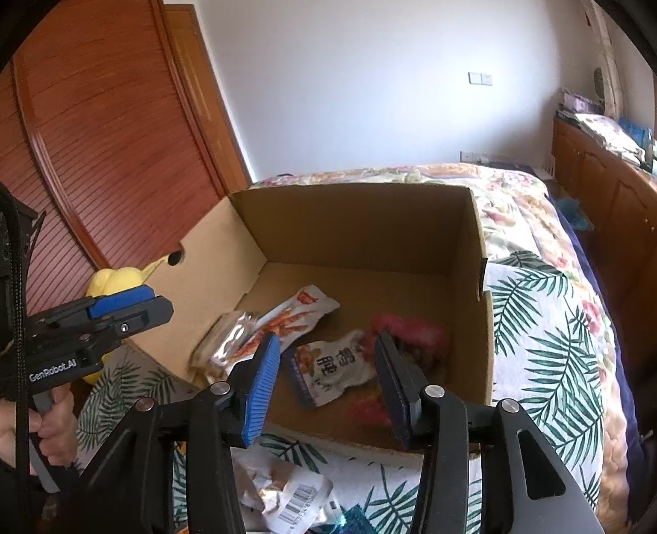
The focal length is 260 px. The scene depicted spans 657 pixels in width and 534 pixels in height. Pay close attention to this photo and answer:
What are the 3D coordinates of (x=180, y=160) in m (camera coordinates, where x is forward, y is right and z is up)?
(0.936, -0.633, 0.460)

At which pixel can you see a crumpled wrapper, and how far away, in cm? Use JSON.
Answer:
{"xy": [287, 496], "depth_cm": 14.7}

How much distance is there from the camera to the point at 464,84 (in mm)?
1264

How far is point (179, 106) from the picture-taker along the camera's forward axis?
2.814ft

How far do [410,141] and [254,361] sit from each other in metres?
1.963

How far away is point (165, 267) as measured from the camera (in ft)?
0.823

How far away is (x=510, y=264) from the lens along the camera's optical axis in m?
0.300

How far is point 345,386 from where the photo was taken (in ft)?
0.723

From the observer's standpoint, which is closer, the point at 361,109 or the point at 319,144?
the point at 361,109

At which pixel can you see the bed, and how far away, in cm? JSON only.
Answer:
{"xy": [547, 329], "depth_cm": 21.3}

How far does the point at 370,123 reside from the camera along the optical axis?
5.523 ft

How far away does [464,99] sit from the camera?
4.386ft

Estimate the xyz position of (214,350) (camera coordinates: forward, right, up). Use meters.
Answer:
(0.260, -0.125, -0.092)

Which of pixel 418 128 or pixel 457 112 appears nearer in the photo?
pixel 457 112

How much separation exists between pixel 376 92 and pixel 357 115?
0.737 feet

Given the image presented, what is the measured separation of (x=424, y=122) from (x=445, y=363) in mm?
1823

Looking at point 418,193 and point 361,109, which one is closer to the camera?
point 418,193

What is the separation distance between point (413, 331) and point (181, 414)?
20.1 cm

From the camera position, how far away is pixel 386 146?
5.826 feet
